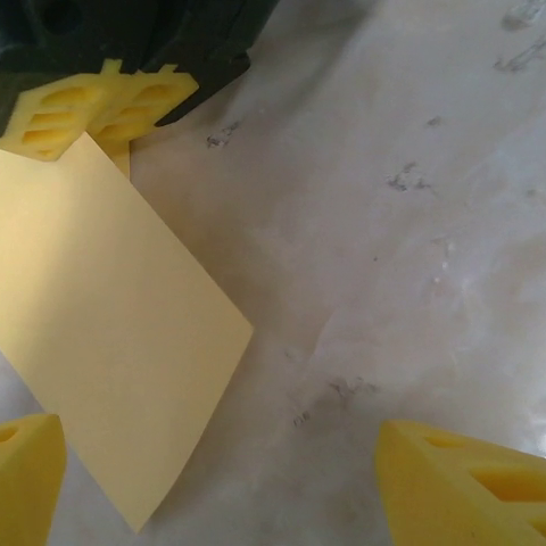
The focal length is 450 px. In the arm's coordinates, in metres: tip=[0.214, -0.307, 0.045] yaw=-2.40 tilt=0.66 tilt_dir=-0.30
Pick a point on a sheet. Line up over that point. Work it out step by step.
Sheet: pixel (88, 319)
Going straight down, the gripper lands at: (264, 410)
Error right in the image: about -0.048 m
Error up in the image: about 0.025 m
Image right, in the arm's axes = (cos(yaw), sin(yaw)) = (cos(-2.40), sin(-2.40)) = (-0.737, -0.675)
Image up, in the arm's axes = (-sin(yaw), cos(yaw)) = (0.675, -0.737)
Move = error right * image right + error up * image up = -0.048 * (-0.737, -0.675) + 0.025 * (0.675, -0.737) = (0.052, 0.014) m
New position = tip + move = (0.214, -0.307) + (0.052, 0.014) = (0.266, -0.293) m
Length of the move = sqrt(0.052^2 + 0.014^2) = 0.054 m
Lined up to begin with (within 0.02 m)? 0.054 >= 0.02, so no
